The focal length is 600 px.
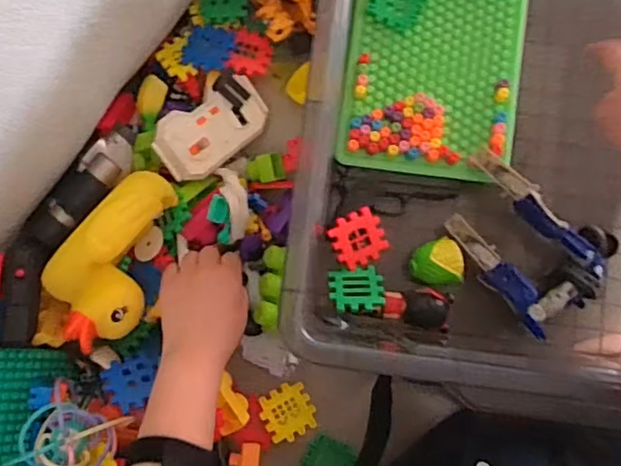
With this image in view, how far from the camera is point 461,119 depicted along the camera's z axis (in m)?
0.64

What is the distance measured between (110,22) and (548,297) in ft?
1.55

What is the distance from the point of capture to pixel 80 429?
0.50 metres

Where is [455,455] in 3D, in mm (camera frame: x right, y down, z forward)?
(131, 204, 552)

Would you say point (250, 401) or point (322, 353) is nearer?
point (322, 353)

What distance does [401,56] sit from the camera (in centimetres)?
64.5

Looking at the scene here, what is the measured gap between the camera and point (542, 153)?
68.6 cm

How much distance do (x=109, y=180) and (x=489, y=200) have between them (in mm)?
378

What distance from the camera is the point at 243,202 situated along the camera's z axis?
0.58 meters

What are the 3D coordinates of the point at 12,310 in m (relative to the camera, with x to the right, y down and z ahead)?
(-0.254, 0.066, 0.482)

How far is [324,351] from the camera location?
1.280 ft

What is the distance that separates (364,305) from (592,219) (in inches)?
9.74

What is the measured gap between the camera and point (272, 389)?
0.60m

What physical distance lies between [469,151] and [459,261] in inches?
4.60

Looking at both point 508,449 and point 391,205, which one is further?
point 391,205

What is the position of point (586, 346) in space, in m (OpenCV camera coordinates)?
(0.272, 0.115, 0.622)

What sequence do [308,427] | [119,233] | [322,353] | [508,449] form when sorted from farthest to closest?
[308,427] > [508,449] > [119,233] > [322,353]

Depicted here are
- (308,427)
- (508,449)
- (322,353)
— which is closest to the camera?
(322,353)

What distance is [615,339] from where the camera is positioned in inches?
24.62

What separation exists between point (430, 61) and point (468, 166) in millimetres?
118

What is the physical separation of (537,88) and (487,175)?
0.15 m

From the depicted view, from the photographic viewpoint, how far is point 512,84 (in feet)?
2.10

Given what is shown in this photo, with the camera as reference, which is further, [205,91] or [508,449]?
[205,91]
